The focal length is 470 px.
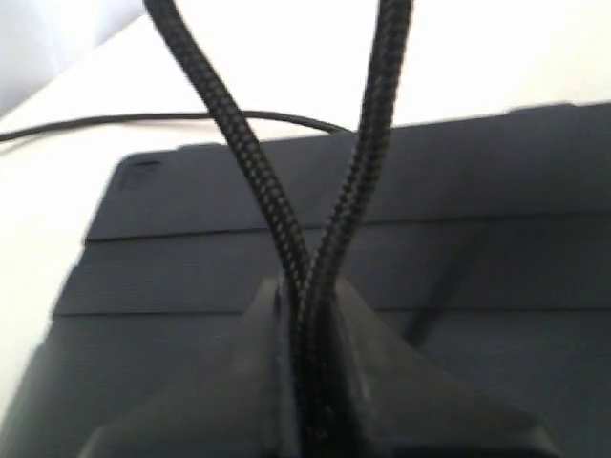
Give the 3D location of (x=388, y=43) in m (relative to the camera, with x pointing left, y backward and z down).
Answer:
(-0.015, -0.086, -0.030)

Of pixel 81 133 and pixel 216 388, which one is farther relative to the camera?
pixel 81 133

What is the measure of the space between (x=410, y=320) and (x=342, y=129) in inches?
7.09

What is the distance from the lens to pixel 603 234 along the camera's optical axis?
0.17 m

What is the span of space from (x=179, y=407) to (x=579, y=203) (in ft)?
0.54

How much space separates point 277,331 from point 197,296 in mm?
107

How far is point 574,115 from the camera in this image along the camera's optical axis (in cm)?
20.1

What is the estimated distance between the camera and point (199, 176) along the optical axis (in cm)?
22.9

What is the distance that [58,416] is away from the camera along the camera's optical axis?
0.17 meters

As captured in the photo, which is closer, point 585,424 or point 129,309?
point 585,424

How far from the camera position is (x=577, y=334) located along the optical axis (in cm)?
14.8

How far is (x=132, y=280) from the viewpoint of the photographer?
0.20 m

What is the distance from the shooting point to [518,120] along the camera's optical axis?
0.677 ft

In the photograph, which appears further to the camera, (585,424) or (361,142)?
(585,424)

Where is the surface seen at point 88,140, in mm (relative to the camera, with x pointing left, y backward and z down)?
(172, -378, -54)

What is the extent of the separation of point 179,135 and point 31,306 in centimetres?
15.1

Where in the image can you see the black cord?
(243, 154)

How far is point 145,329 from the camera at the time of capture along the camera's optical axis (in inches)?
7.15
